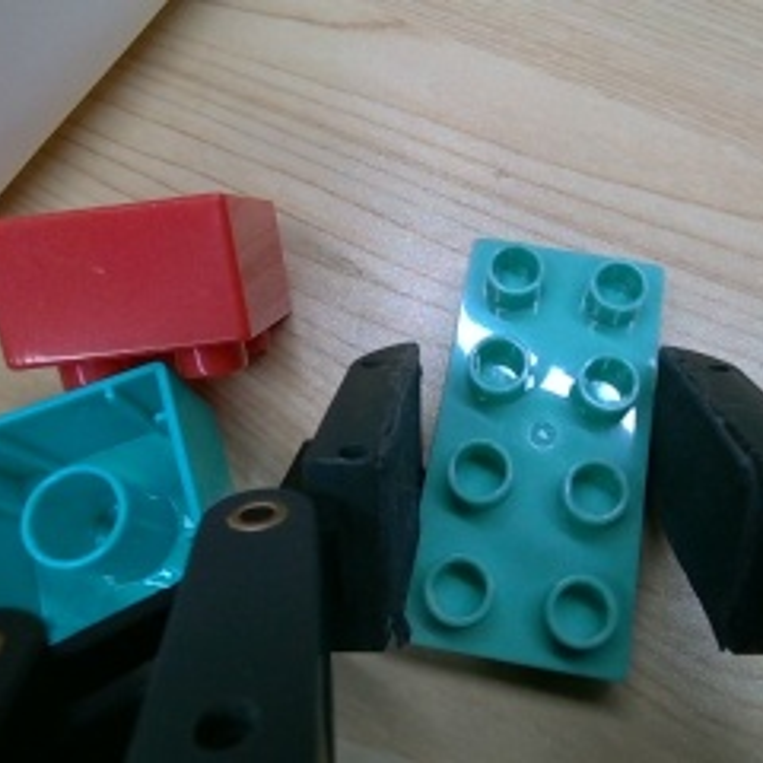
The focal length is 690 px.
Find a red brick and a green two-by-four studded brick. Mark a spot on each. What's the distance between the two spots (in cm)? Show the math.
Red brick: at (125, 287), depth ~ 8.7 cm
Green two-by-four studded brick: at (542, 462), depth ~ 9.3 cm
Difference across the image ~ 5.8 cm
Depth difference = 9.3 - 8.7 = 0.6 cm
Straight-line distance = sqrt(difference across the image**2 + depth difference**2) = sqrt(5.8**2 + 0.6**2) = 5.8 cm
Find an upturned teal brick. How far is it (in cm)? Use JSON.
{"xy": [71, 510], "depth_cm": 9.0}
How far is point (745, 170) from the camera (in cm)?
13.0
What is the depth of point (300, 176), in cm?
12.9
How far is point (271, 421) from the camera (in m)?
0.112
